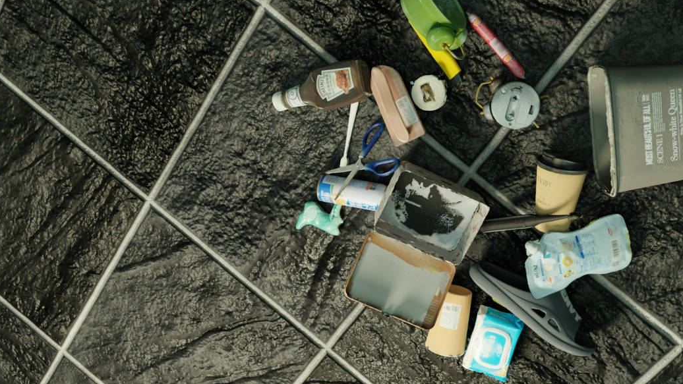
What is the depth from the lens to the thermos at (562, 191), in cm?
104.9
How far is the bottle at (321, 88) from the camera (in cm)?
112.5
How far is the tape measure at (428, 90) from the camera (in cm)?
108.5
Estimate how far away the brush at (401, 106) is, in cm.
108.7
